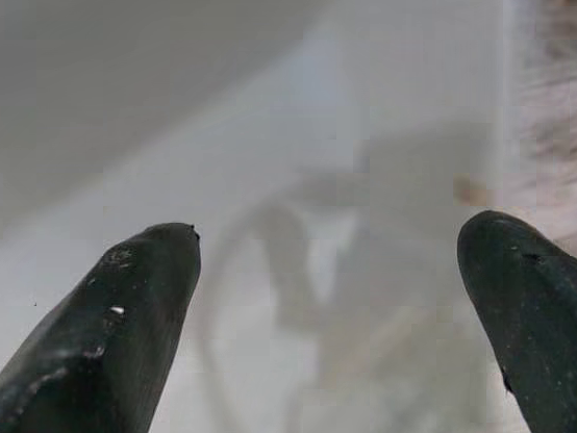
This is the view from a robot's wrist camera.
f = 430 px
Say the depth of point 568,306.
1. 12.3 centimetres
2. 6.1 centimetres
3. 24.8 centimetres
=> 2. 6.1 centimetres
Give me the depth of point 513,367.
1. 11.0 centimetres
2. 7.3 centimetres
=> 2. 7.3 centimetres
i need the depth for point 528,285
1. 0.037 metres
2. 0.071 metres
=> 2. 0.071 metres
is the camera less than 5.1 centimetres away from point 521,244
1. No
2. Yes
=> 1. No
